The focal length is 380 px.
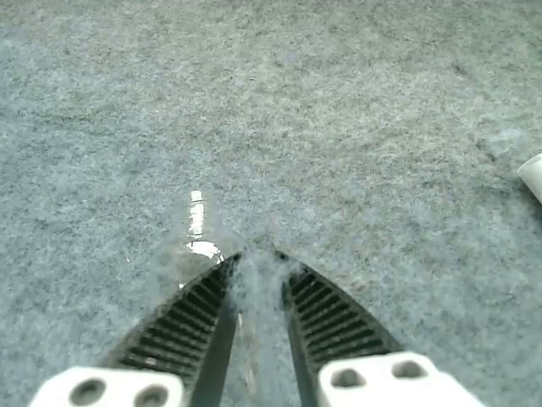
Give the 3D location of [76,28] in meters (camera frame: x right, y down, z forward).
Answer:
(-0.124, -0.111, 0.244)

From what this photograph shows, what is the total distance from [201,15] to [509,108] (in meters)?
0.191

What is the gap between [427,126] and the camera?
0.673 feet

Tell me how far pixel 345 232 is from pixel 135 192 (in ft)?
0.346

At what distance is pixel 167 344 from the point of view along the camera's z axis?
85mm

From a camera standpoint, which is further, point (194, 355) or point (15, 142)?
point (15, 142)

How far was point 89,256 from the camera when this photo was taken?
178 millimetres

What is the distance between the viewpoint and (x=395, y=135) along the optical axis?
0.203 m

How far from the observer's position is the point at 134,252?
17.9cm

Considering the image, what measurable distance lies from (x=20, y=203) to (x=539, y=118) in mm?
274

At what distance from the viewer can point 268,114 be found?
0.211 m

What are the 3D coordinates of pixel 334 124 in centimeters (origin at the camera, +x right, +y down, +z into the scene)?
(3.5, -4.3, 20.7)

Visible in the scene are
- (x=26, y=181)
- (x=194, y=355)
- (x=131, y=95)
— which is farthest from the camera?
(x=131, y=95)

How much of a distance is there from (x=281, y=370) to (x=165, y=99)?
0.508 ft

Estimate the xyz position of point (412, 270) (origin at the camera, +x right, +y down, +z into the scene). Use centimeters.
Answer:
(6.4, 3.0, 17.3)

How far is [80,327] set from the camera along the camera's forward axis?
0.165m

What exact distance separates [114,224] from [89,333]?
1.98 inches

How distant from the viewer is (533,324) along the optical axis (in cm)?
16.2

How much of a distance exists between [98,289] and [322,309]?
0.389ft

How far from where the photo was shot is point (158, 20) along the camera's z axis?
0.803 ft

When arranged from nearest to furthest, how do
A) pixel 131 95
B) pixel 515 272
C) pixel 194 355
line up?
pixel 194 355, pixel 515 272, pixel 131 95

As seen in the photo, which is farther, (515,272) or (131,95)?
(131,95)

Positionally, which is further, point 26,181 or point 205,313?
point 26,181
